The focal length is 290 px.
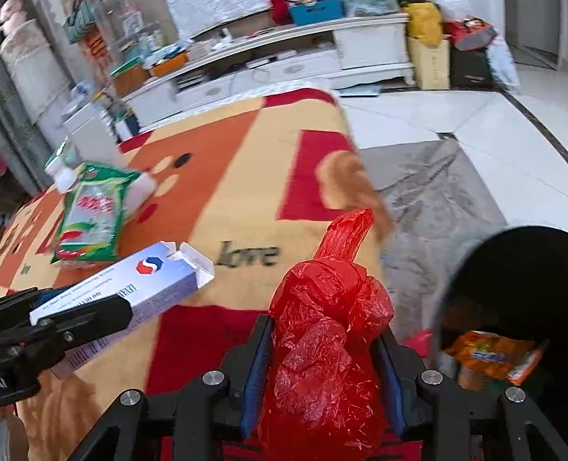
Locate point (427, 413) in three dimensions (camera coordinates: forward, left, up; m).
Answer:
(0.057, -0.037, -0.048)

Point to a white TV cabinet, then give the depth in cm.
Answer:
(268, 62), 154.8 cm

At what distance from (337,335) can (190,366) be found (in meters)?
0.134

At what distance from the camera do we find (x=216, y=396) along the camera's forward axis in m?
0.069

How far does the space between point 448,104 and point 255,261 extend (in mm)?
1551

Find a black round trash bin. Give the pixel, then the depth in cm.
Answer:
[545, 330], 20.1 cm

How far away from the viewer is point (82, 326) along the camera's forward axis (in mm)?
101

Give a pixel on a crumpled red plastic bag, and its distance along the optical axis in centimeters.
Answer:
[328, 353], 8.3 centimeters

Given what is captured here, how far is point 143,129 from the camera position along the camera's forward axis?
1905mm

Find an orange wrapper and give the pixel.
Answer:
(495, 358)

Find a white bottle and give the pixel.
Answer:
[64,173]

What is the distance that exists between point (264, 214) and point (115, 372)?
19.3 centimetres

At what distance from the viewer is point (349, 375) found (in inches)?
3.15

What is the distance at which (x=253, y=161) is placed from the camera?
320 millimetres

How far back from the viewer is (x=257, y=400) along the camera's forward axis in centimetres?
7.5

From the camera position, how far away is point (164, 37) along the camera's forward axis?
1730mm

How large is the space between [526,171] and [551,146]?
13.74 inches

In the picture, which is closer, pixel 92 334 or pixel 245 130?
pixel 92 334

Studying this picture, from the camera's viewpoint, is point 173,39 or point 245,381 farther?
point 173,39

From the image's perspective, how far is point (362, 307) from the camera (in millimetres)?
94

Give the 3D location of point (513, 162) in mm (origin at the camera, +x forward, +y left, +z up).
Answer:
(860, -915, 301)

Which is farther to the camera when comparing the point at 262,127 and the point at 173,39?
the point at 173,39
